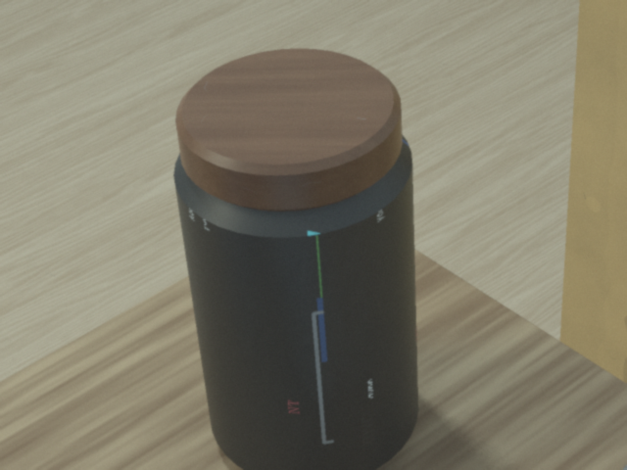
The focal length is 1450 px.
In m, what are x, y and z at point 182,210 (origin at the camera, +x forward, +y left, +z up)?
(0.396, 0.036, 0.007)

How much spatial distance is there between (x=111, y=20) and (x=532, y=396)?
2171mm

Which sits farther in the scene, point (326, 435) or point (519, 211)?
point (519, 211)

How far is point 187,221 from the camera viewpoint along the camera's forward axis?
396 mm

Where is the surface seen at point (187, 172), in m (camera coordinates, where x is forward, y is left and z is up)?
(0.389, 0.034, 0.017)

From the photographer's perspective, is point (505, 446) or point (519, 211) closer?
point (505, 446)

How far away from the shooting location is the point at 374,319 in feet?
1.327

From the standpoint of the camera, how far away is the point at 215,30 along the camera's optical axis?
2.500 meters

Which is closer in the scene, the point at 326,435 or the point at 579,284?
the point at 326,435

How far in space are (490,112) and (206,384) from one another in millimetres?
1849

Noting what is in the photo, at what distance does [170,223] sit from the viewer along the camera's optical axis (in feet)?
6.803

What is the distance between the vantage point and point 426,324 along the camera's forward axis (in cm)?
49.9

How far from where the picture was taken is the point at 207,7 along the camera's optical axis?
8.424 feet

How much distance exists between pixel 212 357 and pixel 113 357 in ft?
0.272

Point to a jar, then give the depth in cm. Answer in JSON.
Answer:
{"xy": [301, 258], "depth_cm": 38.2}

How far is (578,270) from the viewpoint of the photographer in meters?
0.720

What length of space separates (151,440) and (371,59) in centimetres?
196.9

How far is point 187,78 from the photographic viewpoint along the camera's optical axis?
2382 mm
